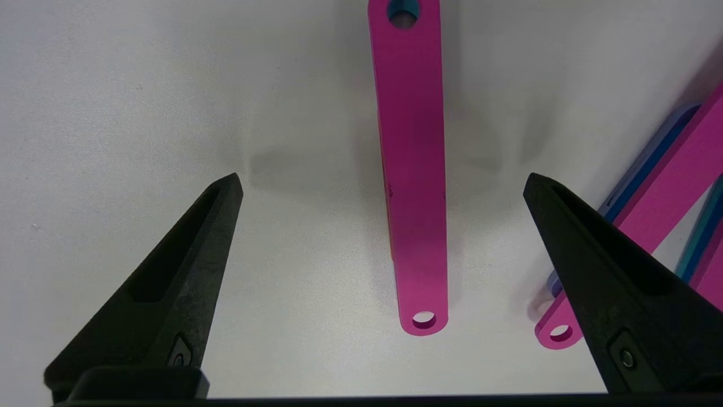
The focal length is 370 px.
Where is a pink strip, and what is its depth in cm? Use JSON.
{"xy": [405, 48], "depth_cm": 10.3}
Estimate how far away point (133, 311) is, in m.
0.072
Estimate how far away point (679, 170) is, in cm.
12.1
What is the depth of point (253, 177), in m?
0.129
